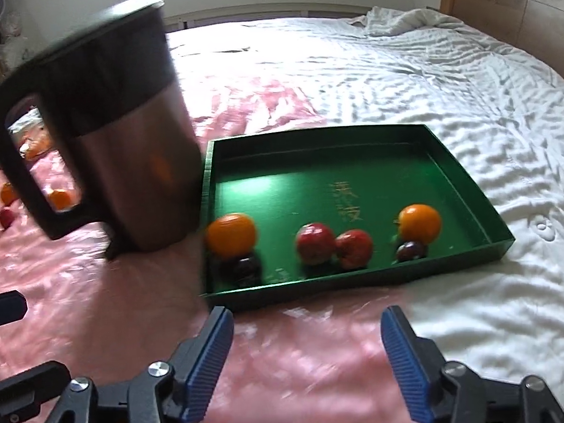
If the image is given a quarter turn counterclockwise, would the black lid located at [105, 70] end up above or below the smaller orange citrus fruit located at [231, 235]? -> below
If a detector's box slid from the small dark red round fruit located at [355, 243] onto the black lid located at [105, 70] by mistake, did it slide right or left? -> left
